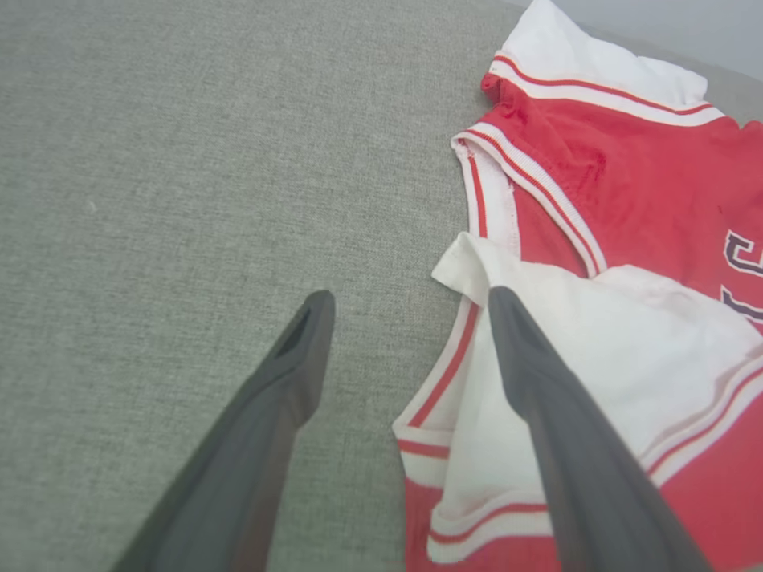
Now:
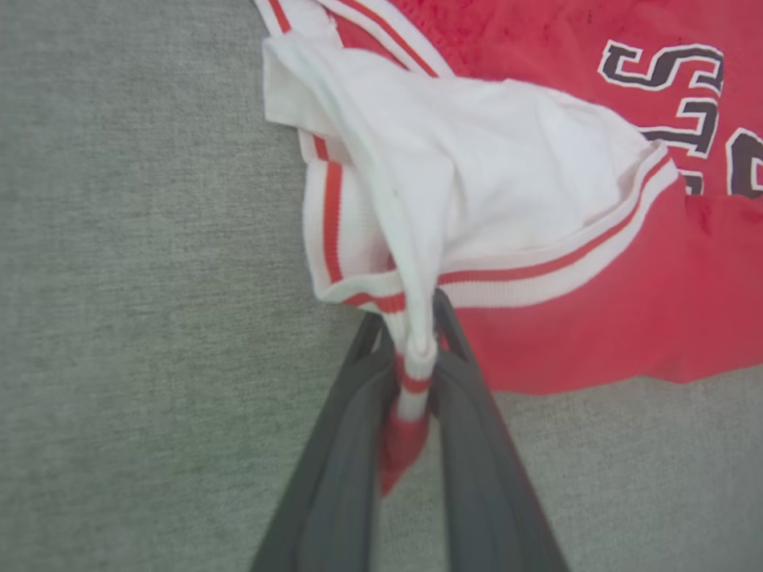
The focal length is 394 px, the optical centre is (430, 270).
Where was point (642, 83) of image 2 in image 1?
[755, 270]
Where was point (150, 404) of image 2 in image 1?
[337, 473]
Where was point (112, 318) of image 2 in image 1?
[325, 391]
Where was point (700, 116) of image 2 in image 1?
out of view
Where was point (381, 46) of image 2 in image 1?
[546, 213]
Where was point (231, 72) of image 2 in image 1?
[437, 221]
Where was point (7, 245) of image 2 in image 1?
[262, 317]
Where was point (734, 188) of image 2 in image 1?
out of view
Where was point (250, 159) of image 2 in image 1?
[443, 285]
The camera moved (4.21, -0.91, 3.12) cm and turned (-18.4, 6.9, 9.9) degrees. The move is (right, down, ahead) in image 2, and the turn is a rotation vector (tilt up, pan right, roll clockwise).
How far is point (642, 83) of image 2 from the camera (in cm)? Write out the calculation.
In image 1: (755, 270)
Lens distortion: too large to triangulate
Depth ≈ 17.7 cm
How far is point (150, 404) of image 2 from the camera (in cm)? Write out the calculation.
In image 1: (337, 473)
Lens distortion: small
Corrected for the turn = (337, 473) rotated by (18.4, -6.9, -9.9) degrees = (322, 351)
Parallax in x = 322 − 150 = 172 px
Pixels from centre = 322 − 430 = -108 px
Depth = (focal length × move right − pixels from centre × move ahead) / parallax = (394 × 4.21 − (-108) × 3.12) / 172 = (1658.74 − (-336.96)) / 172 = 1995.7 / 172 = 11.6 cm
